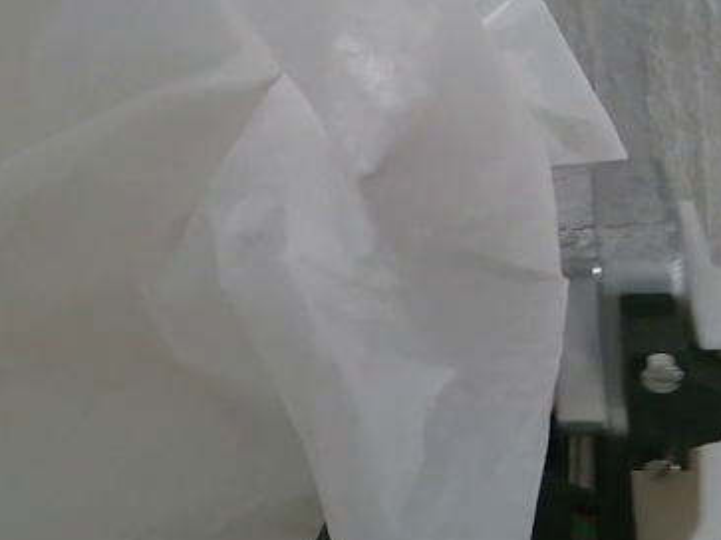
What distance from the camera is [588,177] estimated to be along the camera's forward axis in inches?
5.69

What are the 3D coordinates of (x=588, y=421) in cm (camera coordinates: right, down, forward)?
(3.7, 2.5, 12.7)

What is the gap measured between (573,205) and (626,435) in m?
0.04

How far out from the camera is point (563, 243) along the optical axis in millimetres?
125

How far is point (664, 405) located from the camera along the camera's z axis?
0.12 metres

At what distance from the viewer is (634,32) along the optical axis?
502mm

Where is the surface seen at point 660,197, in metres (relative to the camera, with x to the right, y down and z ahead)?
(0.053, -0.013, 0.135)

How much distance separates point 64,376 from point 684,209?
189 mm

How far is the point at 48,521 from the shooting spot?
0.23m

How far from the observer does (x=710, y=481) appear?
12.6 centimetres

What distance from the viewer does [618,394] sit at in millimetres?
122

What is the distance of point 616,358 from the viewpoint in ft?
0.39

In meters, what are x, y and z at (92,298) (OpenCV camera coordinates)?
(-0.082, 0.009, 0.240)

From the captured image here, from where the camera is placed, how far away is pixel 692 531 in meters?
0.13
